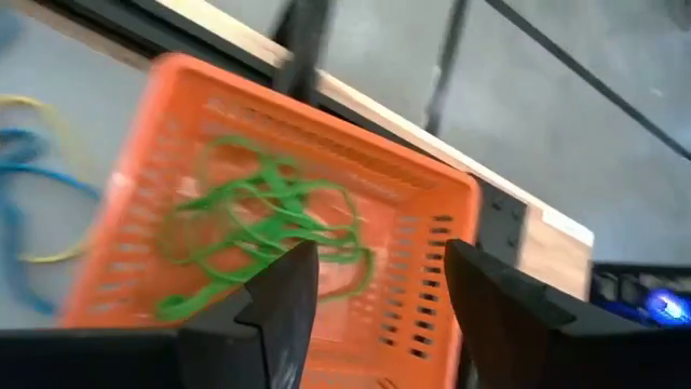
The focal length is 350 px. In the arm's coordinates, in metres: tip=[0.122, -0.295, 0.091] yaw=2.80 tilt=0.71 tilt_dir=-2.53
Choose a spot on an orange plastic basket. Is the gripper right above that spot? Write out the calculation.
Orange plastic basket: pixel (433, 233)
Where the gripper would land: (296, 258)
Error right in the picture ≈ 0.066 m
Error up in the picture ≈ 0.013 m
Picture right, in the arm's axes = (cos(yaw), sin(yaw)) = (cos(2.80), sin(2.80)) = (-0.942, 0.335)
Picture up, in the arm's axes = (-sin(yaw), cos(yaw)) = (-0.335, -0.942)
Move = error right * picture right + error up * picture up = 0.066 * (-0.942, 0.335) + 0.013 * (-0.335, -0.942) = (-0.067, 0.010) m
Target = tip + move = (0.122, -0.295) + (-0.067, 0.010) = (0.055, -0.285) m
Distance to move = sqrt((-0.067)^2 + 0.010^2) = 0.068 m
Lined up (within 0.02 m)? 0.068 >= 0.02, so no
